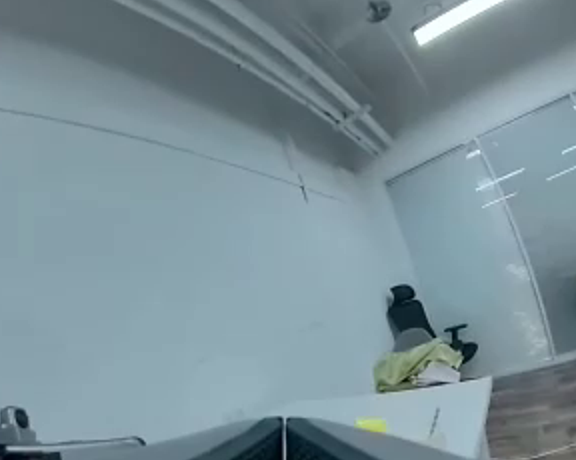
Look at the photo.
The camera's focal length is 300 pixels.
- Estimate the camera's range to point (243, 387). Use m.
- I'd say 1.242 metres.
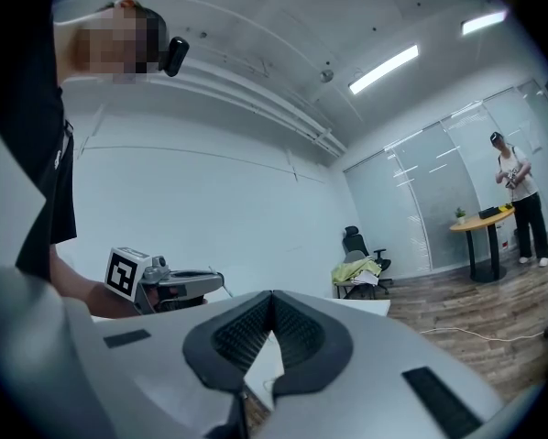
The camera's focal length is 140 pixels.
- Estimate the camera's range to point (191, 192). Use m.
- I'd say 1.033 metres.
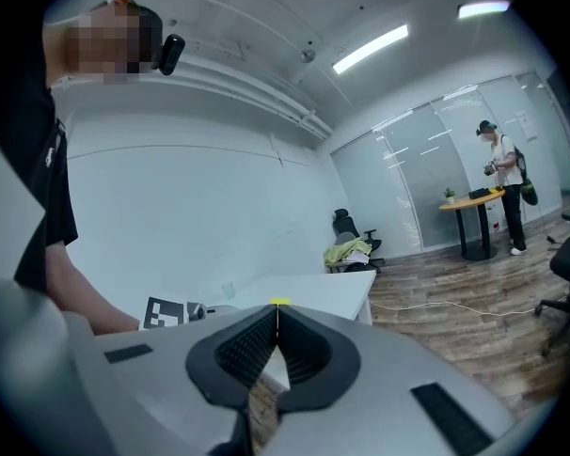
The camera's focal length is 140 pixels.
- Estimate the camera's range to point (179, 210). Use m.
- I'd say 0.930 metres.
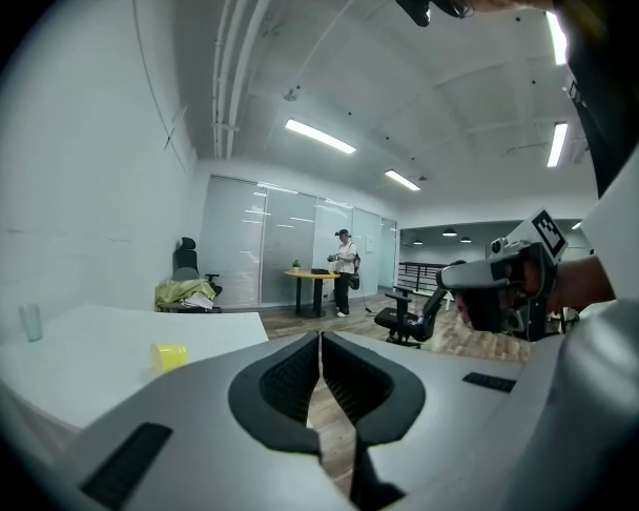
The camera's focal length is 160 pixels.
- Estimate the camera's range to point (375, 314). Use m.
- I'd say 2.699 metres.
